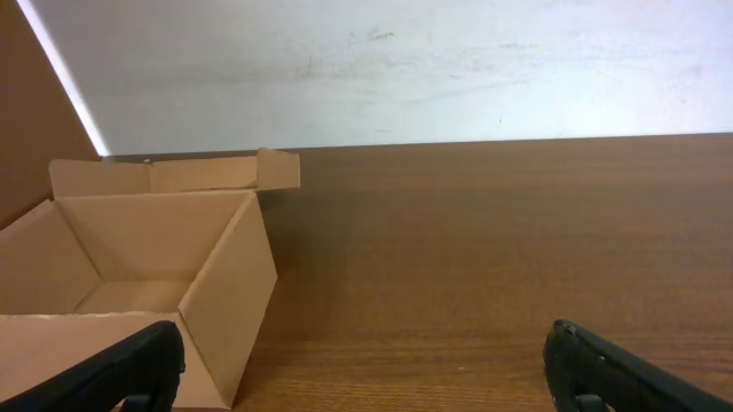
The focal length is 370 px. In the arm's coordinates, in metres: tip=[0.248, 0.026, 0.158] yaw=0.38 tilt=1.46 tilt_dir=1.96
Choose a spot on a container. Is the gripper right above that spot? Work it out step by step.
Container: at (149, 287)
Where the gripper would land: below the image
Error right in the image ≈ -0.230 m
Error up in the image ≈ 0.205 m
Image right, in the arm's axes = (cos(yaw), sin(yaw)) = (cos(0.38), sin(0.38)) = (0.929, 0.371)
Image up, in the arm's axes = (-sin(yaw), cos(yaw)) = (-0.371, 0.929)
Move = error right × image right + error up × image up = -0.230 × (0.929, 0.371) + 0.205 × (-0.371, 0.929) = (-0.290, 0.105) m
Goal = tip + move = (0.248, 0.026) + (-0.290, 0.105) = (-0.042, 0.131) m
Distance to move = √((-0.290)² + 0.105²) = 0.308 m
Lined up (within 0.02 m)? 0.308 ≥ 0.02, so no
